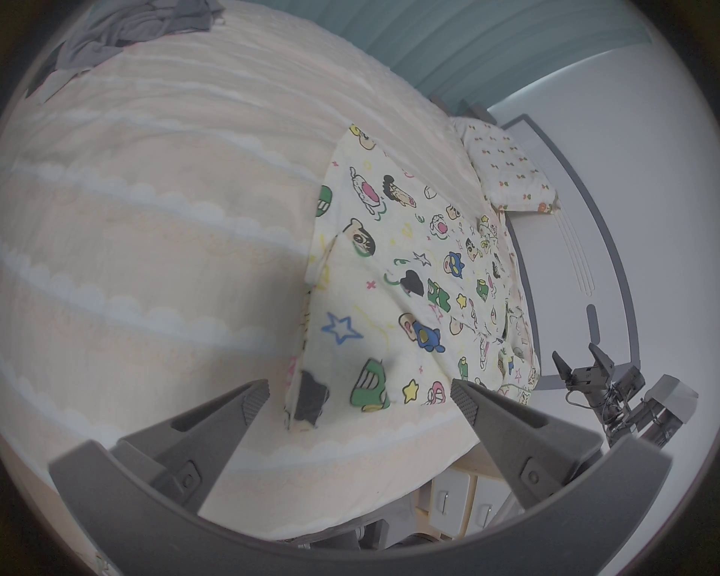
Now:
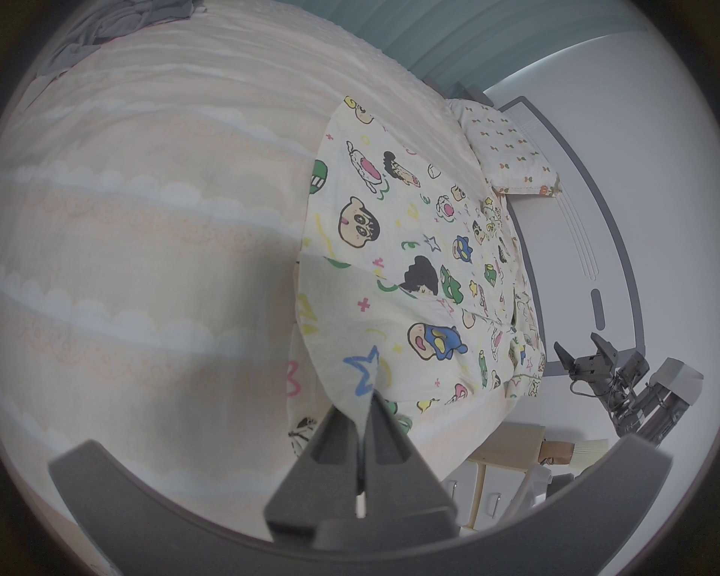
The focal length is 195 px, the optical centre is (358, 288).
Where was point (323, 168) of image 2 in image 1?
[328, 193]
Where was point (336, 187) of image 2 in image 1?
[339, 210]
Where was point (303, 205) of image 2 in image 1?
[310, 226]
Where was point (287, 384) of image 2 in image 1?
[288, 376]
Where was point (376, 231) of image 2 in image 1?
[372, 249]
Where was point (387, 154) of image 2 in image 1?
[387, 178]
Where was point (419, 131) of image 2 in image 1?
[420, 152]
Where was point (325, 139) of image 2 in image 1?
[331, 166]
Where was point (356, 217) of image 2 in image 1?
[354, 237]
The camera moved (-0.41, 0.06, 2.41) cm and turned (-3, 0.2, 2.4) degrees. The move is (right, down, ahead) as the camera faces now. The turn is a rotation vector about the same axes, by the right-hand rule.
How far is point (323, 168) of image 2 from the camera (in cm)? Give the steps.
In image 1: (328, 193)
Lens distortion: too large to triangulate
Depth by eye ≈ 14.2 cm
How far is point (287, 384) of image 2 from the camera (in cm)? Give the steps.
In image 1: (288, 376)
Lens distortion: too large to triangulate
Depth by eye ≈ 9.6 cm
